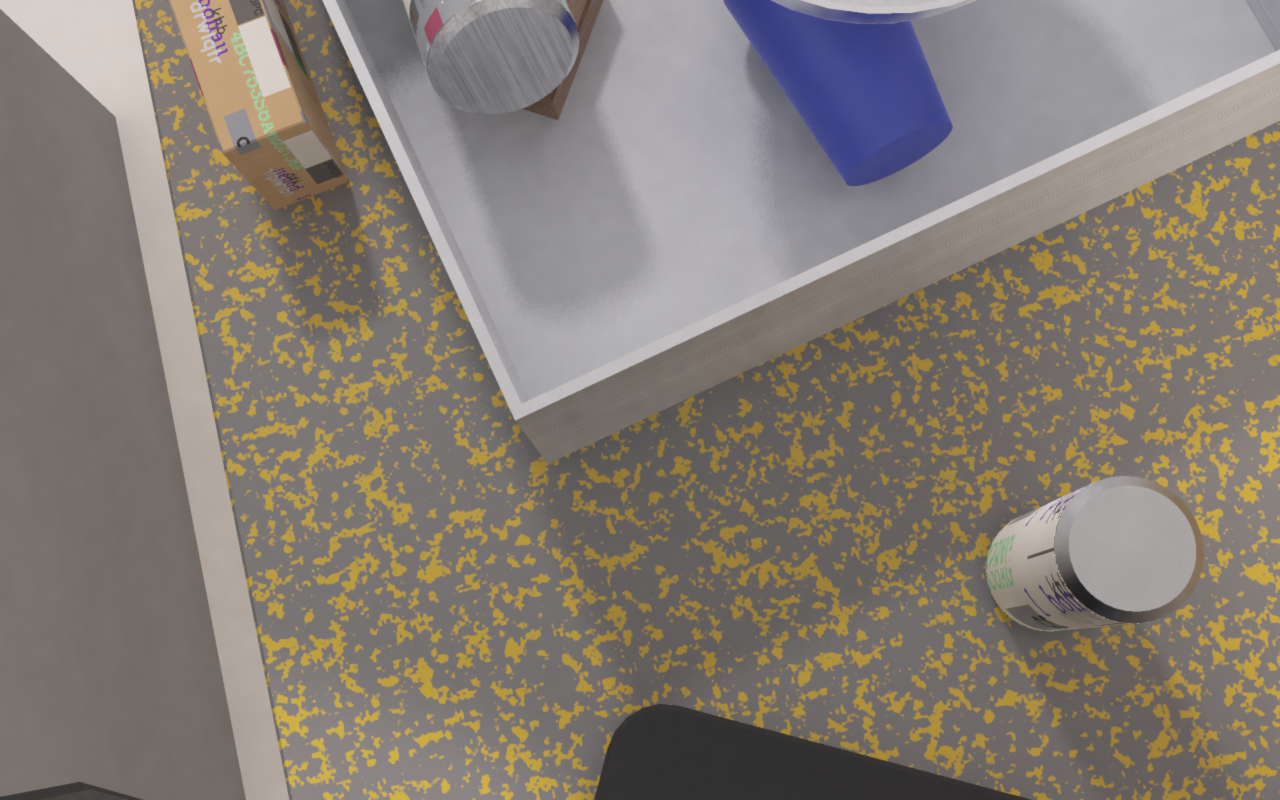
### Roughly how far is the surface at (937,139) from the can located at (1097,558) in the actual scene?
a: 34 inches
b: 14 inches
c: 22 inches
d: 9 inches
d

### what depth is the surface at (868,230) at
a: 16 inches
b: 26 inches
c: 10 inches
b

### Say whether the surface at (420,231) sits closer to the lens than the can located at (1097,558) does.
a: Yes
b: No
b

### Give the depth of the surface at (478,239) relative to the camera.
a: 27 inches
b: 61 inches
c: 18 inches
d: 40 inches
a

### What's the distance between the surface at (710,195) and the surface at (868,230)?
a: 3 inches
b: 6 inches
a

### Quick one: depth of the surface at (937,139)?
a: 25 inches
b: 53 inches
c: 12 inches
d: 110 inches
a

### Checking: how far is the surface at (276,214) from my camera right now?
a: 102 inches
b: 199 inches
c: 53 inches
d: 27 inches
d

